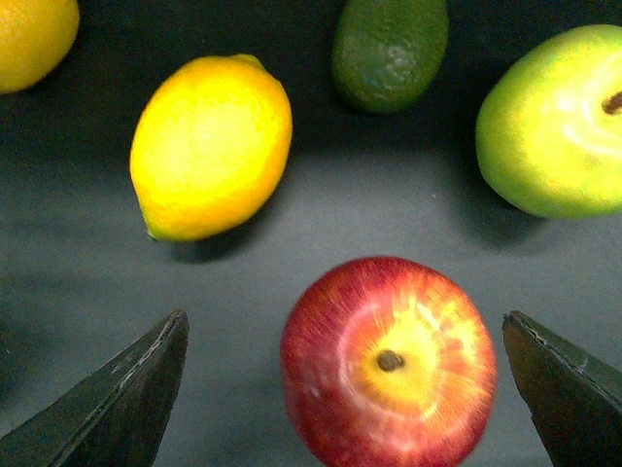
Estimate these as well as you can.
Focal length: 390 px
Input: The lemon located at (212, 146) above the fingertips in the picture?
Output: Yes.
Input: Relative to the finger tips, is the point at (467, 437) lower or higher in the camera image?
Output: The point at (467, 437) is lower in the camera image.
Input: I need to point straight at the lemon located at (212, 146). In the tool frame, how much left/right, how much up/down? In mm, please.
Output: The gripper should go 47 millimeters to the left and 25 millimeters up.
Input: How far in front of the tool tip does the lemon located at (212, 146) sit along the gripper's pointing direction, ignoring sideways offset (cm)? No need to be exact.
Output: 7 centimeters forward.
